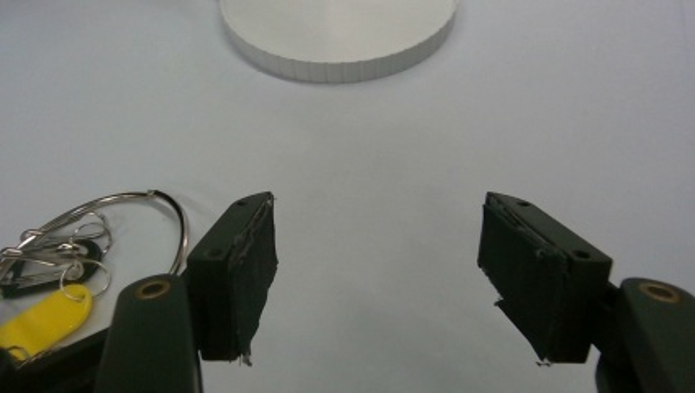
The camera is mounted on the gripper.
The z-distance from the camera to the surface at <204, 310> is 2.7 inches.
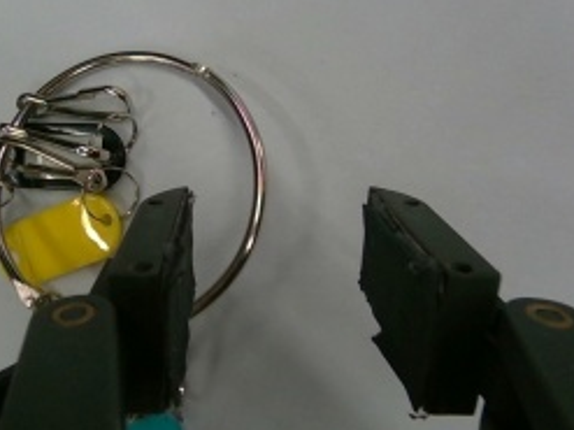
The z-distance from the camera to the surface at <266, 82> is 6.1 inches.
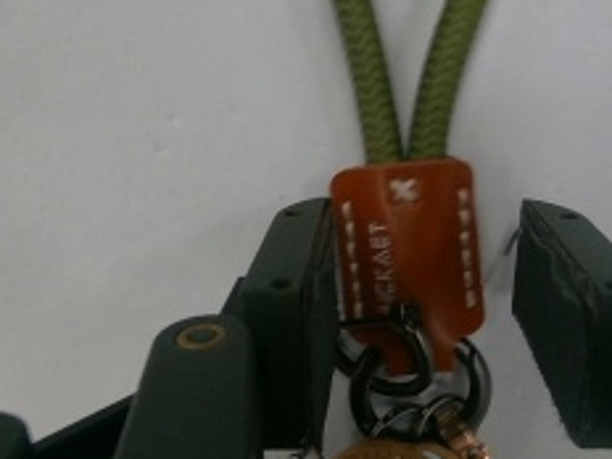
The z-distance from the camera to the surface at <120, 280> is 4.6 inches.
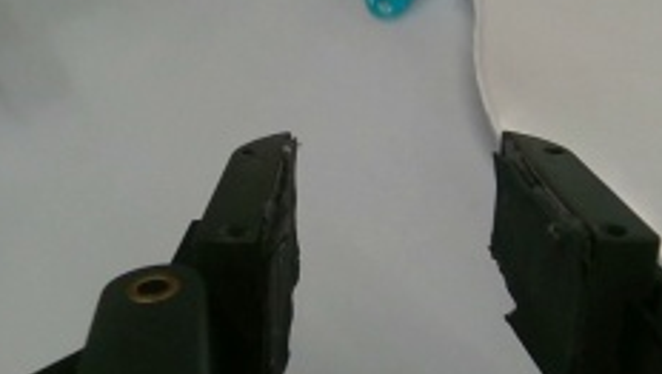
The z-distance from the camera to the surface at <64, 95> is 12.3 inches.
